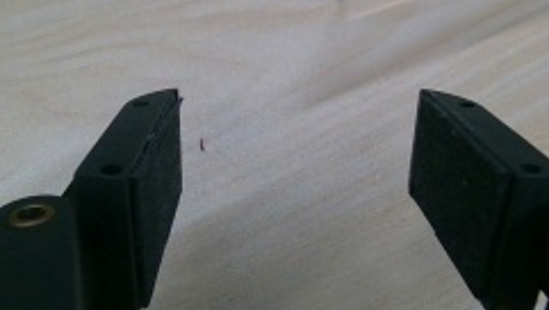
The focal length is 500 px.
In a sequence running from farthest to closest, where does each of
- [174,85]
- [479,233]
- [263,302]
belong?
[174,85]
[263,302]
[479,233]

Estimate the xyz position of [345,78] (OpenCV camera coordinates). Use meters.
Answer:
(0.021, -0.023, 0.149)

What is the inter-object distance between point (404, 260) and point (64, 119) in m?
0.099

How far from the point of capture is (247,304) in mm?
121

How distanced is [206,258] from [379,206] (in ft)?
0.155

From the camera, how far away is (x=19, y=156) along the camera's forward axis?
0.131 metres

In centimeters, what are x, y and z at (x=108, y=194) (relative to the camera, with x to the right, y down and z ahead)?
(-2.4, 0.6, 7.2)

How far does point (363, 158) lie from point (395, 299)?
0.124 feet

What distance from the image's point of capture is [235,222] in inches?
5.07

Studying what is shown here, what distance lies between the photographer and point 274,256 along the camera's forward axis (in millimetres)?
126

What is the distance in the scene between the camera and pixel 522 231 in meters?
0.075

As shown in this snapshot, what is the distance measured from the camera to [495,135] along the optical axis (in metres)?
0.082

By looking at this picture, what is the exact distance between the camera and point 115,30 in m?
0.149

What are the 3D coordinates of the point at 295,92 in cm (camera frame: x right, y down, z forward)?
(0.6, -1.9, 14.5)

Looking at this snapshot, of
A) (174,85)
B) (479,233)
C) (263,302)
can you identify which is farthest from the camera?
(174,85)

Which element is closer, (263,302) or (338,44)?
(263,302)

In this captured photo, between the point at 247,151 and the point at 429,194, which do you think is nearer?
the point at 429,194

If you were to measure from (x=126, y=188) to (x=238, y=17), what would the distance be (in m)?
0.097

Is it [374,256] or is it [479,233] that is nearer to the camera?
[479,233]

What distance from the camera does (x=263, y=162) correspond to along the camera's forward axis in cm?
13.6

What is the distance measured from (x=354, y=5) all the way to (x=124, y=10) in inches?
2.91

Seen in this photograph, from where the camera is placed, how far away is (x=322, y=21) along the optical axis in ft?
0.514

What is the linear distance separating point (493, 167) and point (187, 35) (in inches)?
4.09
